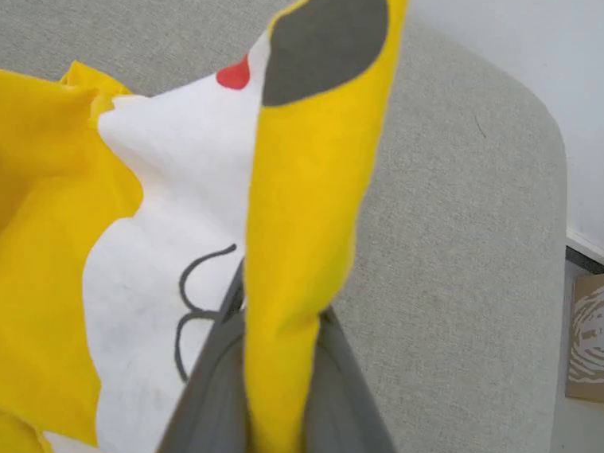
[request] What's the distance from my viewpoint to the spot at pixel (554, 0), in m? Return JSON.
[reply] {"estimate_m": 0.419}
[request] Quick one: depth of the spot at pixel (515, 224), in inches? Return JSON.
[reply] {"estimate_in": 13.1}
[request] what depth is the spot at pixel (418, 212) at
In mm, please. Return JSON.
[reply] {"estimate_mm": 289}
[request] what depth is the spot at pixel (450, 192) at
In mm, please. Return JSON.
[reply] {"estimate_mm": 308}
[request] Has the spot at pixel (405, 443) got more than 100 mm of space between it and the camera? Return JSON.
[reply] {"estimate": true}
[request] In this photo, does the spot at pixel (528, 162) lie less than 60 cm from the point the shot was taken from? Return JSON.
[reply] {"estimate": true}
